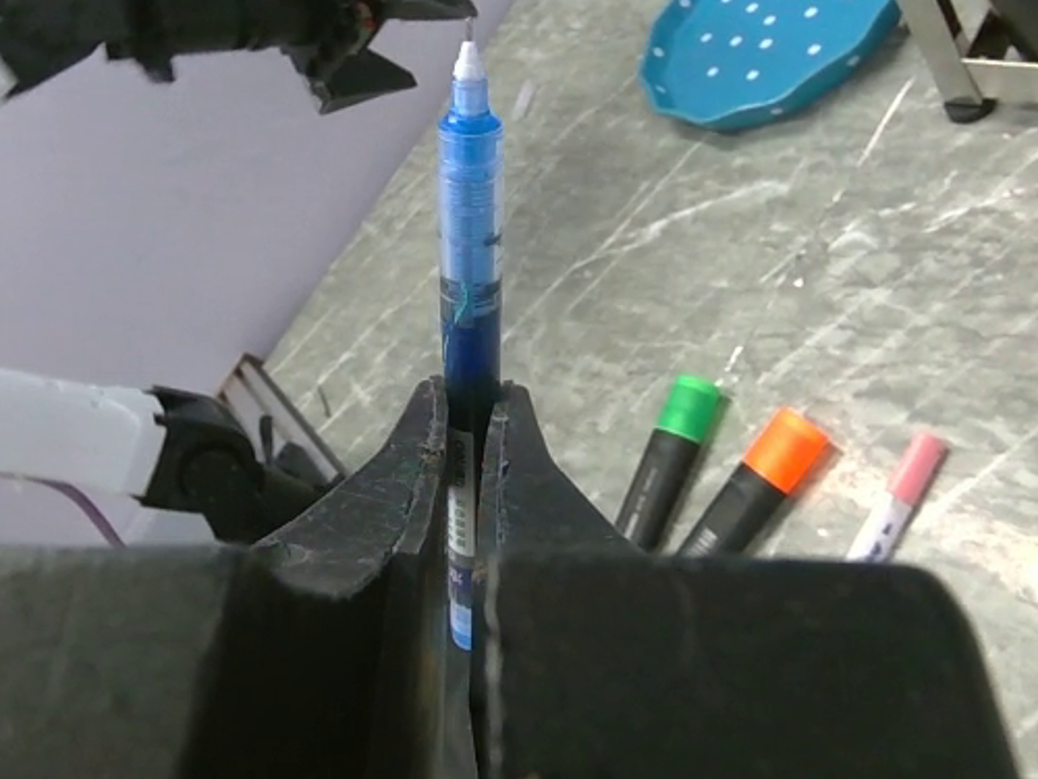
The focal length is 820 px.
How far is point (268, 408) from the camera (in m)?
0.770
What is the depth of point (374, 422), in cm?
64.1
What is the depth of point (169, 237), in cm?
78.6
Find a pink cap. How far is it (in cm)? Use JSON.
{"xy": [924, 455], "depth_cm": 33.6}
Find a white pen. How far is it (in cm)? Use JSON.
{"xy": [877, 539], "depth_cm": 33.2}
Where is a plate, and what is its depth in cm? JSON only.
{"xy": [775, 19], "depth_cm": 54.5}
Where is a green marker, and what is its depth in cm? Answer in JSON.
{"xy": [688, 414], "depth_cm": 42.0}
